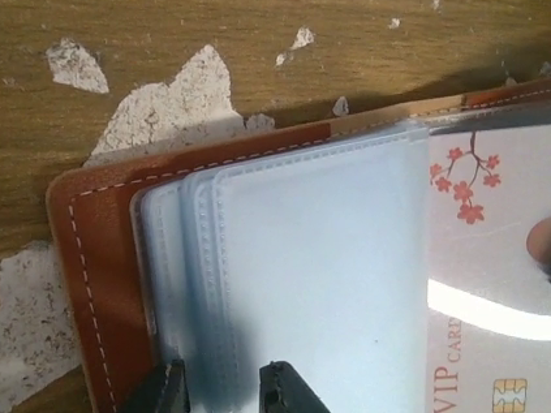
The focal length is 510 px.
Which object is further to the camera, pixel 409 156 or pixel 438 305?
pixel 438 305

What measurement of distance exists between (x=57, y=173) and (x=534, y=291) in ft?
0.39

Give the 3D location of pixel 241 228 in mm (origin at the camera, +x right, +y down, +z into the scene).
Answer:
(-6, 4, 89)

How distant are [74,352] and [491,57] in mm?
130

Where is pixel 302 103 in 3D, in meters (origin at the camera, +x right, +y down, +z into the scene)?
(0.005, -0.022, 0.109)

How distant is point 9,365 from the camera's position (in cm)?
8.0

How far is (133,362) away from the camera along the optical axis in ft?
0.30

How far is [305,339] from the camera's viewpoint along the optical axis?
0.10 m

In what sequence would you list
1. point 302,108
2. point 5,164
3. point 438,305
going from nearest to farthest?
point 5,164 < point 302,108 < point 438,305

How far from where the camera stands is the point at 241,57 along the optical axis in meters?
0.10

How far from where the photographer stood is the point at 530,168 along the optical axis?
12.5cm

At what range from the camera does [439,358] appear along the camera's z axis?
0.446 ft

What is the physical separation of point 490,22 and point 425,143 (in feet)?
0.18

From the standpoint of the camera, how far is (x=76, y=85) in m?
0.08

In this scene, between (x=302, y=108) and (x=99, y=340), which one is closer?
(x=99, y=340)

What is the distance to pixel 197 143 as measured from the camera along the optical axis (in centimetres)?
9.5

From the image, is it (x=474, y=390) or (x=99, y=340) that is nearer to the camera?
(x=99, y=340)

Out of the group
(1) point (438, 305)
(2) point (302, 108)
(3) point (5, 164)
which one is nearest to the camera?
(3) point (5, 164)

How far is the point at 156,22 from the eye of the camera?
0.09 metres

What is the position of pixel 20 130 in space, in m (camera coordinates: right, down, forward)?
(-0.040, -0.012, 0.075)

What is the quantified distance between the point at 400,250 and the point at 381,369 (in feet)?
0.09

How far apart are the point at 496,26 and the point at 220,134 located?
9.2 centimetres
